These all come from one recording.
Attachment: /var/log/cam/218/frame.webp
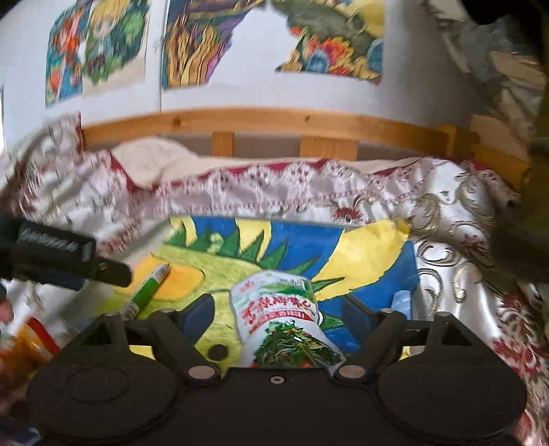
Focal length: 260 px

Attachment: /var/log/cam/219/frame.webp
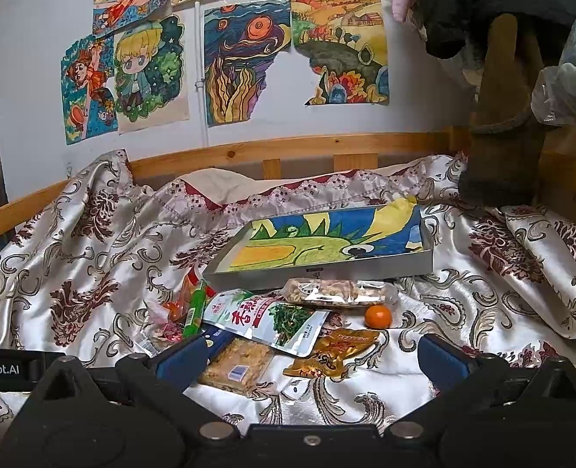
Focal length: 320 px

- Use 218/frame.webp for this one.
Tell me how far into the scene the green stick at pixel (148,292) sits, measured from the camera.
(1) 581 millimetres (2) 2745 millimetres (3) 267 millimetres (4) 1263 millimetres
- 3
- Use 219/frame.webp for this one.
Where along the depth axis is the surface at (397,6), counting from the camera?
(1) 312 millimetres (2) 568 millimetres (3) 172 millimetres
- 2
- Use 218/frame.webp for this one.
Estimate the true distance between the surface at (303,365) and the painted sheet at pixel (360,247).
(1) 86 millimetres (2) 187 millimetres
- 2
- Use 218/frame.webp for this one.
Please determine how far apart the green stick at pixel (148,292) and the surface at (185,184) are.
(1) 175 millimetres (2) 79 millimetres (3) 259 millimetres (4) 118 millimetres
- 3
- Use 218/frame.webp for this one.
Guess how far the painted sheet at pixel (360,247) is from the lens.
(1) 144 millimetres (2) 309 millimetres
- 2
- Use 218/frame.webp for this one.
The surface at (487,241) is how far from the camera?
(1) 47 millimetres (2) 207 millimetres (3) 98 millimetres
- 2
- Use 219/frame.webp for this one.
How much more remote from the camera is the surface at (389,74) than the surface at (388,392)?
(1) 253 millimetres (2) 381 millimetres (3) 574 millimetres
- 3
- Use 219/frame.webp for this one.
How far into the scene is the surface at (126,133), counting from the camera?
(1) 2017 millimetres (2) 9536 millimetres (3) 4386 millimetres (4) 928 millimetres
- 4
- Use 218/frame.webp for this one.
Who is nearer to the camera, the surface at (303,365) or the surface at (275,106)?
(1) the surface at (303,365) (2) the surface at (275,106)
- 1
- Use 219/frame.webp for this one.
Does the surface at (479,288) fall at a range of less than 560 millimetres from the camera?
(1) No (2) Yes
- 2
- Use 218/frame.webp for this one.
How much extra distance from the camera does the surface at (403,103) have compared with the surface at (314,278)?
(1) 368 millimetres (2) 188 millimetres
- 2
